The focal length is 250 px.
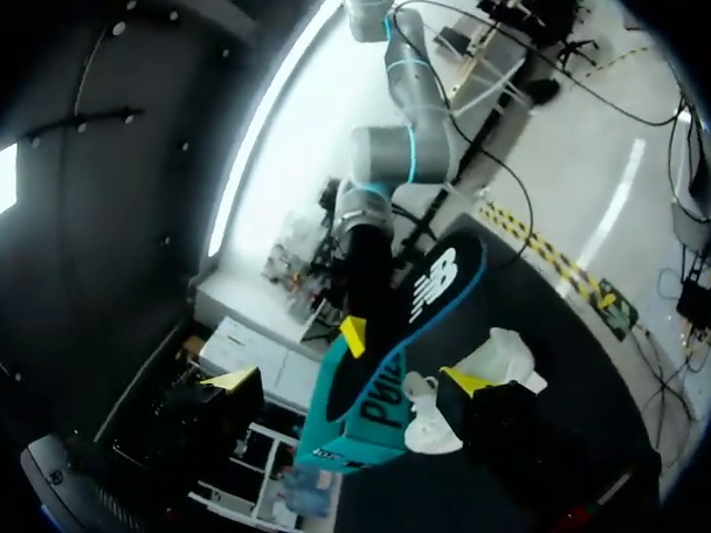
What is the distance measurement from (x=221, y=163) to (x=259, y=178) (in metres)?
0.597

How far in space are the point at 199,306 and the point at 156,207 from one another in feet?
5.855

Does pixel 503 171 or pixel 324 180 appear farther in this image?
pixel 324 180

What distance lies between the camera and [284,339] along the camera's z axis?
3462mm

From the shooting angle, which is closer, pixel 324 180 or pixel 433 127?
pixel 433 127

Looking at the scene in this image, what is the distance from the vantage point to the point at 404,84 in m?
0.344

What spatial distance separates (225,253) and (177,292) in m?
1.073

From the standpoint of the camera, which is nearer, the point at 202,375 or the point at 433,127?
the point at 433,127

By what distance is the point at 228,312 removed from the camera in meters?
3.357

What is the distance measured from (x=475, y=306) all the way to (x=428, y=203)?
9.102 ft

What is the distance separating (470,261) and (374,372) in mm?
119

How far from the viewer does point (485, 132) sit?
8.080ft

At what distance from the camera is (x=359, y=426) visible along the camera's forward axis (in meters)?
0.407

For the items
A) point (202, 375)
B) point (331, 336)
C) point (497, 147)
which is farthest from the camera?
point (331, 336)

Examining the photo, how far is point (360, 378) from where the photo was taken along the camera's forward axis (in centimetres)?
21.5

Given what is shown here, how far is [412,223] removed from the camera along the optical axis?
10.325 ft

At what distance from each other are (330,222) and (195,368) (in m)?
2.636

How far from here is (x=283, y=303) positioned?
392.0 cm

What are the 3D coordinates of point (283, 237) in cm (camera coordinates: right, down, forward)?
(-101.1, -40.9, 336.8)

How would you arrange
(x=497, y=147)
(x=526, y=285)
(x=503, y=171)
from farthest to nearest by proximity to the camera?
1. (x=497, y=147)
2. (x=503, y=171)
3. (x=526, y=285)

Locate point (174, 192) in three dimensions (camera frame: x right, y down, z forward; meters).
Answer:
(-2.409, -1.032, 2.558)

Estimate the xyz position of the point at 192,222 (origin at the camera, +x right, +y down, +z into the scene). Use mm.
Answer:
(-2413, -681, 3055)

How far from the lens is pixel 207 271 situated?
11.614 feet
